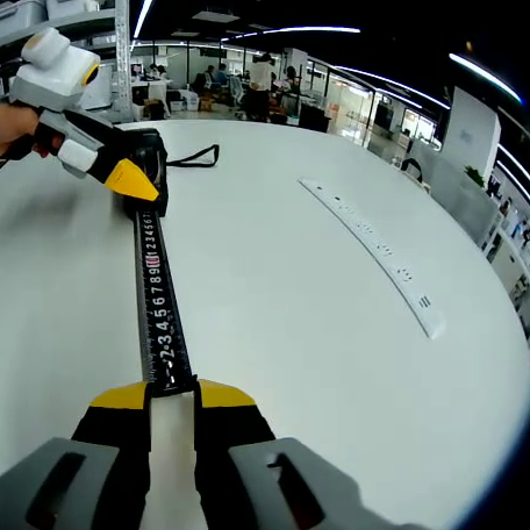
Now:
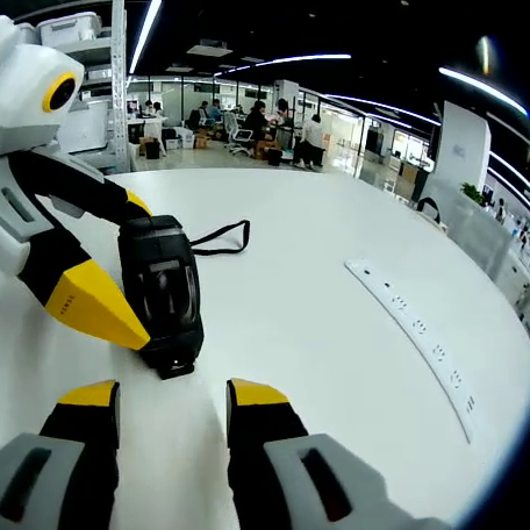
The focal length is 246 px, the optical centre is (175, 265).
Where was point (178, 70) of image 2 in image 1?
[183, 34]
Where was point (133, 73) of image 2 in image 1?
[137, 38]
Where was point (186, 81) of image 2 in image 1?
[192, 46]
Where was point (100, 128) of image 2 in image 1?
[105, 89]
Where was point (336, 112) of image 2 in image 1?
[346, 83]
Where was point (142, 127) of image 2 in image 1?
[146, 89]
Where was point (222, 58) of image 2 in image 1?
[229, 24]
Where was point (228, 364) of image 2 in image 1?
[186, 219]
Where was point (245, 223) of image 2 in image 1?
[216, 147]
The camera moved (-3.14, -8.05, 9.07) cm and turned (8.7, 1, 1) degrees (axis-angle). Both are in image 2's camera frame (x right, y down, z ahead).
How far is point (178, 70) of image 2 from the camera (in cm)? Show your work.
Match in image 1: (183, 34)
Lens distortion: too large to triangulate
Estimated depth ≈ 472.3 cm
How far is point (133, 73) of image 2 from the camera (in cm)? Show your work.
Match in image 1: (137, 38)
Lens distortion: too large to triangulate
Estimated depth ≈ 471.0 cm
